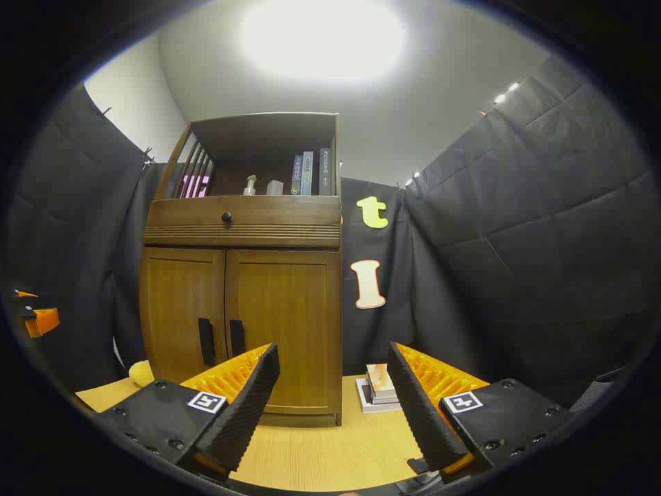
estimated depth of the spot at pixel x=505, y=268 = 0.587 m
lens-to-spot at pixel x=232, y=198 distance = 0.514 m
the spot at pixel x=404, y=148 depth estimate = 1.615 m
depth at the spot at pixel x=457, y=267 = 0.860 m
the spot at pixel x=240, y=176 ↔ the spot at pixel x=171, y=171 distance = 0.354 m
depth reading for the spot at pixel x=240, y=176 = 0.871 m
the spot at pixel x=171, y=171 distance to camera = 0.550 m
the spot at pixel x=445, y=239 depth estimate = 0.975 m
